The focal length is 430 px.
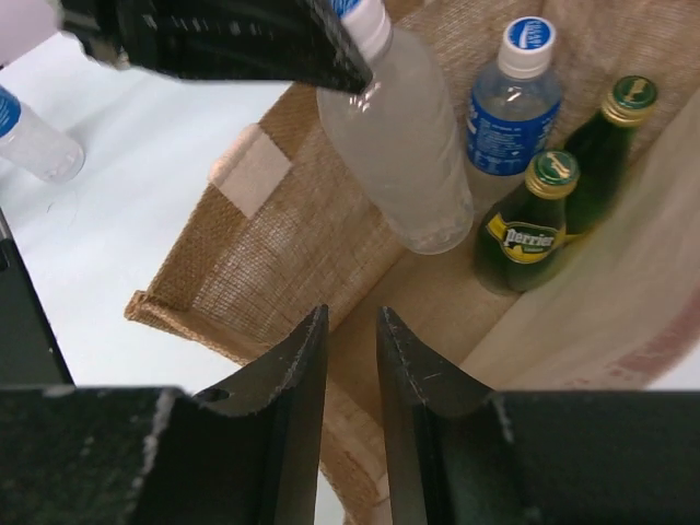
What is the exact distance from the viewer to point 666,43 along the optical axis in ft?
0.796

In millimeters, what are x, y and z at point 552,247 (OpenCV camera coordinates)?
(143, -13, 307)

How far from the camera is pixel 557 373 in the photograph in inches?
7.86

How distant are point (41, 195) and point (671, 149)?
2.204ft

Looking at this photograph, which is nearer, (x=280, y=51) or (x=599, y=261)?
(x=280, y=51)

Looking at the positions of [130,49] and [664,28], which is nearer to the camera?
[130,49]

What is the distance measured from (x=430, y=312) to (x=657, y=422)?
387mm

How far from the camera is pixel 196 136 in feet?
1.758

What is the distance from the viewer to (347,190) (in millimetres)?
309

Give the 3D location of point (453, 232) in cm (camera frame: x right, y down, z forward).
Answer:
(6.5, -2.2, 28.3)

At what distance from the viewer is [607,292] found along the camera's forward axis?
0.263 m

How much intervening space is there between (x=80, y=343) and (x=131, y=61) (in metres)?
0.431

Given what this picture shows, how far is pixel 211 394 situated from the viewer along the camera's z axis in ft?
0.243

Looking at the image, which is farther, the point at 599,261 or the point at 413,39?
the point at 599,261

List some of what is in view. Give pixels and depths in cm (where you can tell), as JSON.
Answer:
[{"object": "Pocari Sweat bottle", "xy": [405, 153], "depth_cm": 20.1}, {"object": "green glass bottle", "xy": [525, 234]}]

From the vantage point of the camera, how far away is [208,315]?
0.729 ft

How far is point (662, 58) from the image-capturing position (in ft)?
0.825

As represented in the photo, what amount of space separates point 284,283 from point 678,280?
0.695ft
